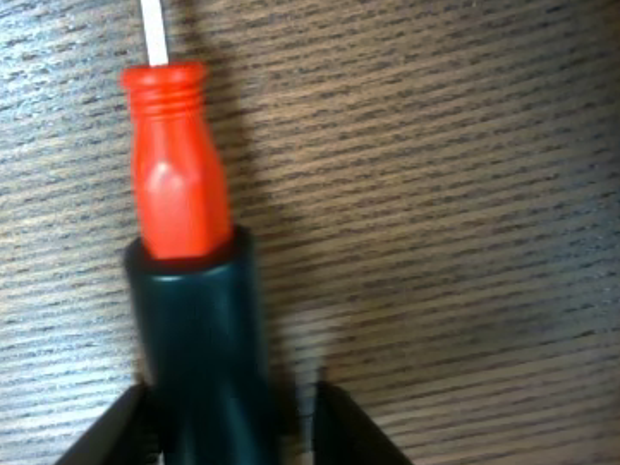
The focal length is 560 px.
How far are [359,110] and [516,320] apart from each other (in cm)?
4.4

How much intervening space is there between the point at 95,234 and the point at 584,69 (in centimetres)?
7.4

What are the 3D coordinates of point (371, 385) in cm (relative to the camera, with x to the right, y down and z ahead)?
(1.0, 2.6, 9.9)

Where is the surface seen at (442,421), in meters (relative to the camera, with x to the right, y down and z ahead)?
(0.023, 0.034, 0.104)

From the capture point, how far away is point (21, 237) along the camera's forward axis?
81mm

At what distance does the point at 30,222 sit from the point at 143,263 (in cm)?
2.2

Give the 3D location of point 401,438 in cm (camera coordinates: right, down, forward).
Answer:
(1.6, 3.7, 10.5)

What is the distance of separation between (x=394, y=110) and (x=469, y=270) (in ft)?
0.095

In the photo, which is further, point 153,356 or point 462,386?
point 462,386

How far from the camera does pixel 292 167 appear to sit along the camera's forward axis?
0.081 m

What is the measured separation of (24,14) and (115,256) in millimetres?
37

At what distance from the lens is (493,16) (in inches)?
2.96

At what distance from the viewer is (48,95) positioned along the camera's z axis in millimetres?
73

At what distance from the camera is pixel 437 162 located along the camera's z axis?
0.083 meters

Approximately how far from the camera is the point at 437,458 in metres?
0.108

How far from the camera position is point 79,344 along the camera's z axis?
0.090 metres

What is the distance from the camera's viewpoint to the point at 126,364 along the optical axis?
9.3 centimetres

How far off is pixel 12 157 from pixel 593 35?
0.269ft

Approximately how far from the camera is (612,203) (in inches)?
3.50

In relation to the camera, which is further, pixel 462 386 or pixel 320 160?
pixel 462 386
